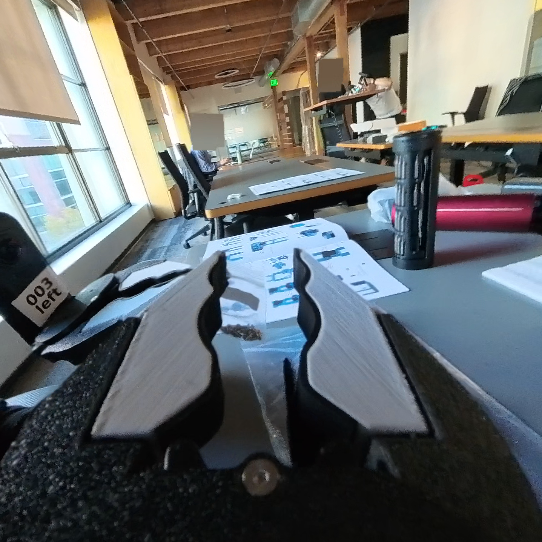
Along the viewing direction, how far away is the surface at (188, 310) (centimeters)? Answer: Depth: 9.4 cm.
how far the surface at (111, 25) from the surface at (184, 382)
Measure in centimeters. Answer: They're about 533.1 cm apart.
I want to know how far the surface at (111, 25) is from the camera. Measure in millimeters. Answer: I'd say 3932 mm.
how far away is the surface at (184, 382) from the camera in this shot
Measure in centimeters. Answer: The surface at (184, 382) sits about 7.1 cm away.
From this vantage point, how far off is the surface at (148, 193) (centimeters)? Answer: Somewhere near 473.4 cm.
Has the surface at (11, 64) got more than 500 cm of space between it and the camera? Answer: no
